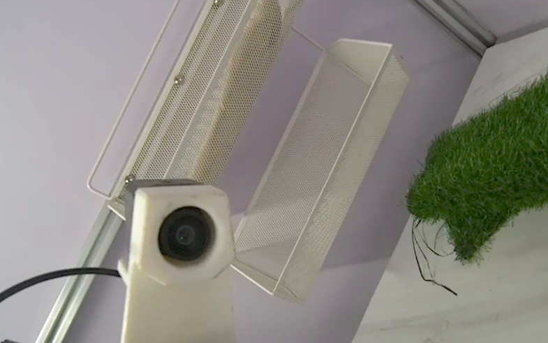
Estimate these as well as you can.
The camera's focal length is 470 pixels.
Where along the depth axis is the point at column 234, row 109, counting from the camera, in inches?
Roughly 22.2 inches.
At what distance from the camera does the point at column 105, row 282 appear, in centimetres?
Roughly 66.6 centimetres.
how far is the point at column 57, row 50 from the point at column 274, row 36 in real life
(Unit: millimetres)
Roughly 286 millimetres.
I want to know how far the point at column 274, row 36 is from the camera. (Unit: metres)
Roughly 0.584 metres.
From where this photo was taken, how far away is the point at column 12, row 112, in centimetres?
Roughly 64.1 centimetres.
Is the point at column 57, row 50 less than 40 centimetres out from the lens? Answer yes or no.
No.
